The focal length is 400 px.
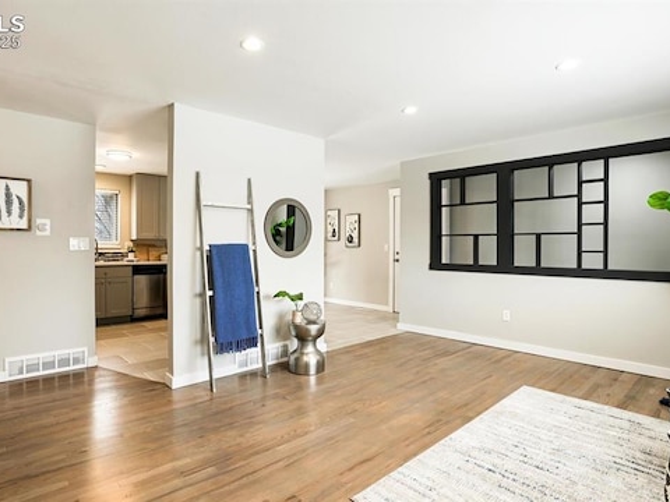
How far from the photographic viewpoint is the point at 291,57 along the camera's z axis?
2556mm

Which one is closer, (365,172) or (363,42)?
(363,42)

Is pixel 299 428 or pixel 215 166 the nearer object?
pixel 299 428

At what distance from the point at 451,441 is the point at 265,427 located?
1.15m

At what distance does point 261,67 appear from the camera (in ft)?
8.80

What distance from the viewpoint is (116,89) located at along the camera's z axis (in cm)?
293

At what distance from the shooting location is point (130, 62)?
98.4 inches

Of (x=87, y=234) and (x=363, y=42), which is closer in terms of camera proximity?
(x=363, y=42)

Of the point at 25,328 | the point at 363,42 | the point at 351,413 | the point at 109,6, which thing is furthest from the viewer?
the point at 25,328

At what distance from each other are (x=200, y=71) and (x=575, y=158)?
3.84 meters

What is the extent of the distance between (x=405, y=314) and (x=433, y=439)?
3.31 m

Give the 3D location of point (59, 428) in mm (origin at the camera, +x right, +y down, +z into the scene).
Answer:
(-1784, 1152, 2439)

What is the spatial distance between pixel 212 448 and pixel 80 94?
9.13ft

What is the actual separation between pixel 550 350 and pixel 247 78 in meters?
4.13

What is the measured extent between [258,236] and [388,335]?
8.13 feet

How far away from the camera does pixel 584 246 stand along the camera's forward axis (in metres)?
4.97

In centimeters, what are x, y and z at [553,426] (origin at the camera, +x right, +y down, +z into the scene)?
(142, 115, 280)

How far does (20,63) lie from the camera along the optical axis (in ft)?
7.96

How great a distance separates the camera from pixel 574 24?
7.65 ft

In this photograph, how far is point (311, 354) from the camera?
3.74 metres

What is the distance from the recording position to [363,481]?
2.04 meters

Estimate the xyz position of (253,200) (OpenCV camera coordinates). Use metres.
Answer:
(-0.80, -0.49, 3.85)

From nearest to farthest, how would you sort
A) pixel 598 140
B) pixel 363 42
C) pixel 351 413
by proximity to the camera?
pixel 363 42 → pixel 351 413 → pixel 598 140
